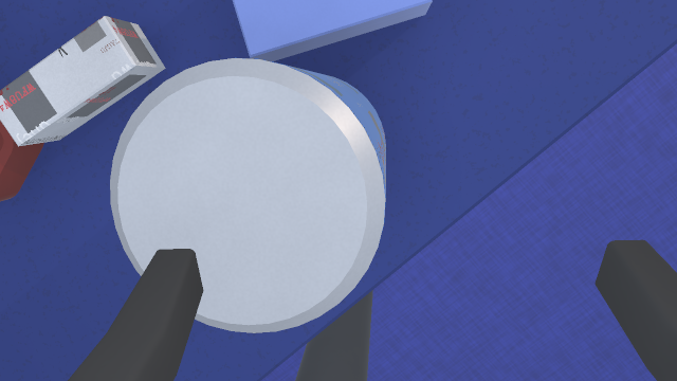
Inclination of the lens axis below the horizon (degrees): 78
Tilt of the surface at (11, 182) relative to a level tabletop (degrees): 90
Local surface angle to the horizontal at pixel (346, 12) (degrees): 0
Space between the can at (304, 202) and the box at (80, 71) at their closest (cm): 4.3
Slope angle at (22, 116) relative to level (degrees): 0
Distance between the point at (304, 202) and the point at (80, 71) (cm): 14.3
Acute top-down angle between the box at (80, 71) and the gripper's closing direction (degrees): 30
